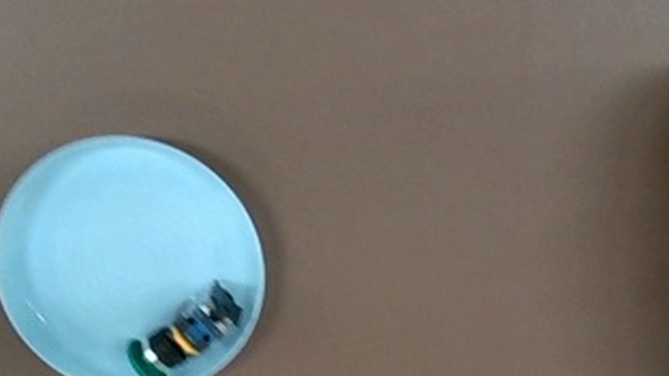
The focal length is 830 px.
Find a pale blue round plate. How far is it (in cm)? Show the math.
Position in the image: (118, 231)
Endpoints: (30, 168), (226, 364)
Apparent span = sqrt((226 - 30)**2 + (364 - 168)**2) = 277 px
True span ~ 18.8 cm
Distance from the camera = focal length * true span / apparent span = 830 * 18.8 / 277 = 56.3 cm
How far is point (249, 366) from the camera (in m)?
0.609
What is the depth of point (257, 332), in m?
0.601
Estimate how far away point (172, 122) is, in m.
0.559
